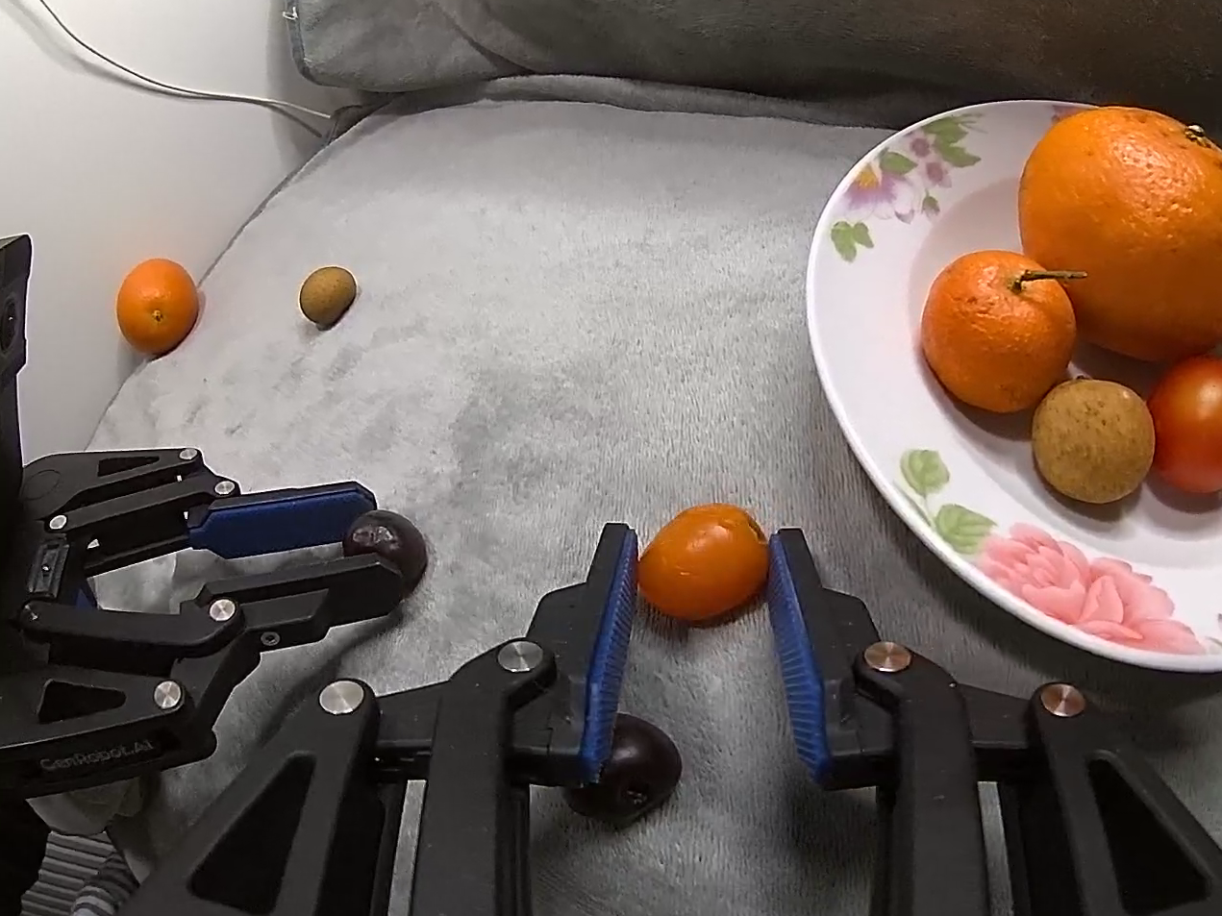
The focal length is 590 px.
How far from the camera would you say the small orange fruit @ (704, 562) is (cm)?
11.4 cm

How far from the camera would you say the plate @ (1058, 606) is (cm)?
8.2 cm

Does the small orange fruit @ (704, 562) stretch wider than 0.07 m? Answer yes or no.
no

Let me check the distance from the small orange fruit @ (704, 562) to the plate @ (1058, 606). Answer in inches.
2.7 in

